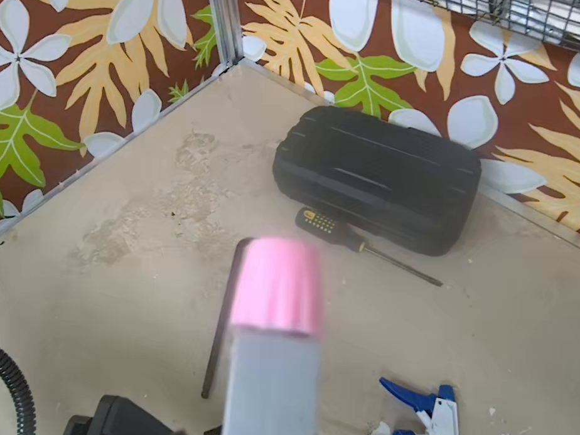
**Question:** Where along the depth axis is pixel x=520, y=260, counting from the camera? Round it.
**Answer:** 0.55 m

**Question:** Where along the depth axis is pixel x=116, y=285, counting from the camera? Round it.
**Answer:** 0.55 m

**Question:** Where along the depth axis is pixel x=459, y=365, counting from the camera? Round it.
**Answer:** 0.48 m

**Question:** Where along the depth axis is pixel x=196, y=21, counting from the camera? Round it.
**Answer:** 0.77 m

**Question:** Where along the depth axis is pixel x=307, y=184, counting from the camera? Round it.
**Answer:** 0.56 m

**Question:** Where along the depth axis is pixel x=324, y=145, counting from the camera? Round it.
**Answer:** 0.58 m

**Question:** How far does the camera sit from pixel x=372, y=284? Round it.
**Answer:** 0.54 m

